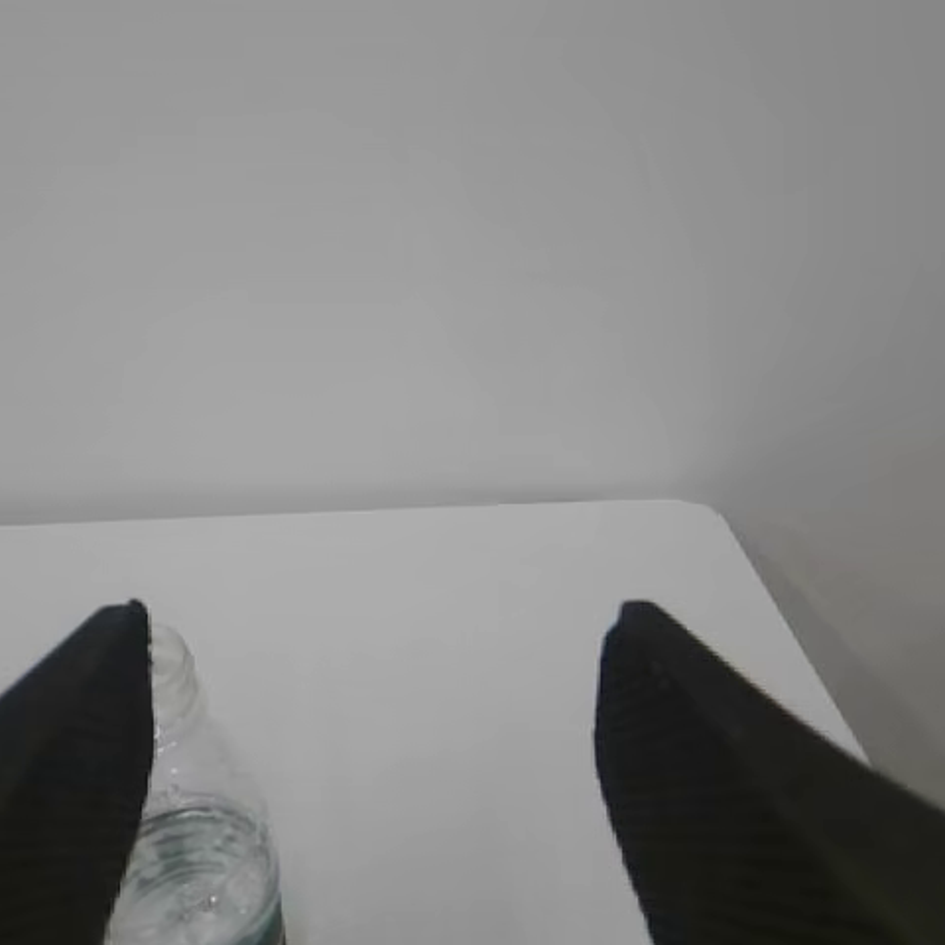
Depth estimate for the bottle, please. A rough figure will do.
approximately 11 in
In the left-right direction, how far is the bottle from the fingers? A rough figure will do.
2 in left
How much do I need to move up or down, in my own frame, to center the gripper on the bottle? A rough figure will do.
6 in down
